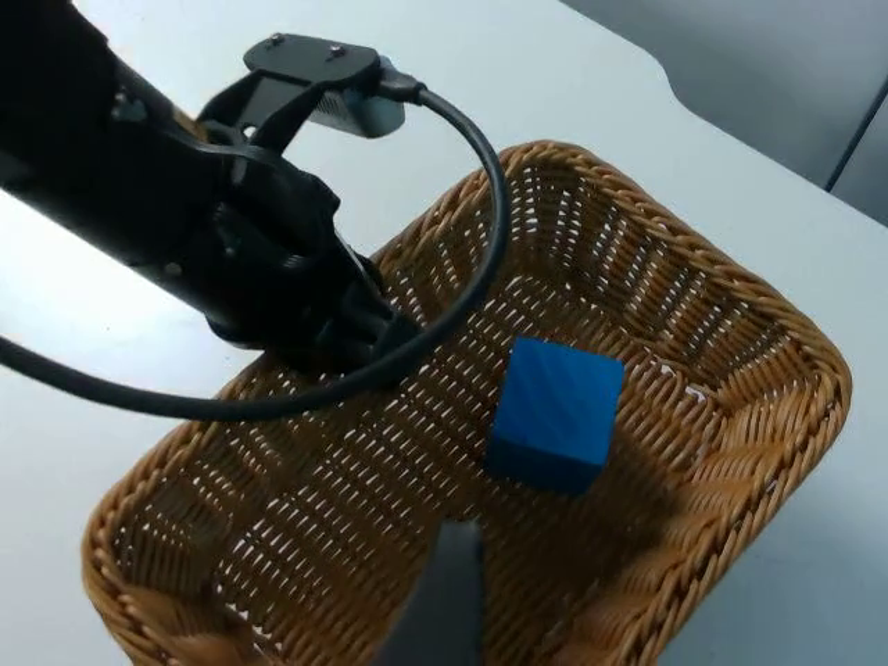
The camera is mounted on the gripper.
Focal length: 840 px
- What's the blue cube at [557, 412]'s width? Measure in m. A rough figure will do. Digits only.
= 0.05
